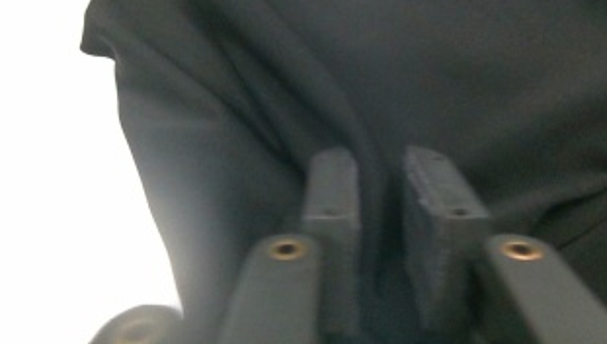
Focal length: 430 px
is the spot at (451, 233) more distant from the lens than the garment at (471, 30)
Write 1 for yes and 0 for no.

0

Checking: how far is the spot at (338, 198) from my camera right now (cm)?

around 8 cm

Distance of the spot at (465, 296) from the lens (cm)?

around 7 cm

How far into the scene is the spot at (334, 108), counting from the camera (cm)?

around 12 cm

